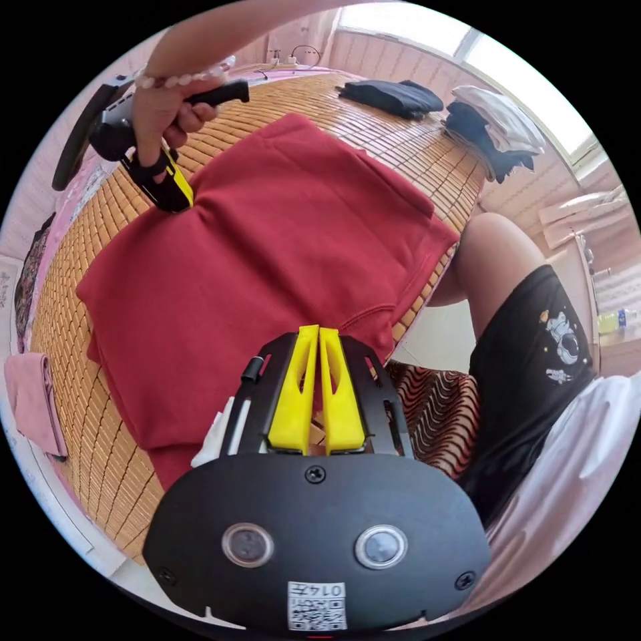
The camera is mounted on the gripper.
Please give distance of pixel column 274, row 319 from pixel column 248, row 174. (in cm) My estimate is 18.0 centimetres.
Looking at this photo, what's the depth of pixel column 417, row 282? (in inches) 7.9 inches or so.
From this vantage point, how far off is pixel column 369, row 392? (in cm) I'd estimate 7.8 centimetres.
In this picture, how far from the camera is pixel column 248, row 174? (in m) 0.170 metres, roughly.
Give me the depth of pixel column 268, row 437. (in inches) That's 2.4 inches.
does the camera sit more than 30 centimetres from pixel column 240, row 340 No.
